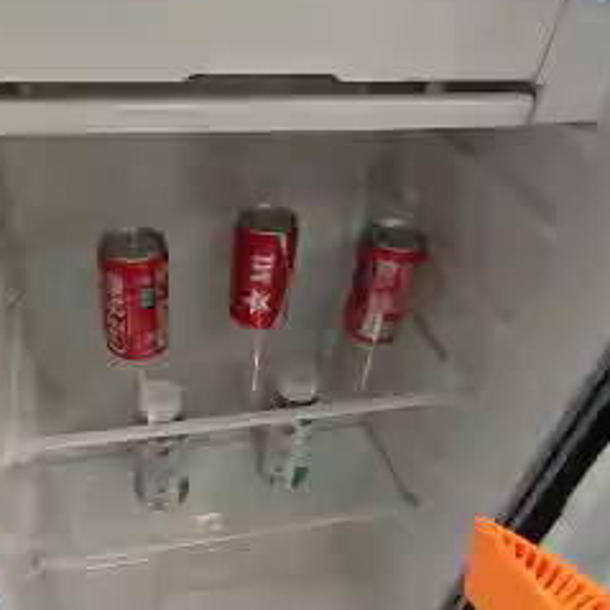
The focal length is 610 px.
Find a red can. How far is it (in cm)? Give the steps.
Position in the image: (133, 256)
Endpoints: (132, 228), (132, 358)
Apparent size = 358 - 228 = 130 px
True size ≈ 11.1 cm
Depth = focal length × true size / apparent size = 610 × 11.1 / 130 = 52.1 cm
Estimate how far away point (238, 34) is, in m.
0.295
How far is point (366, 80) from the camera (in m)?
0.328
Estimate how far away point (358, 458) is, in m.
0.708
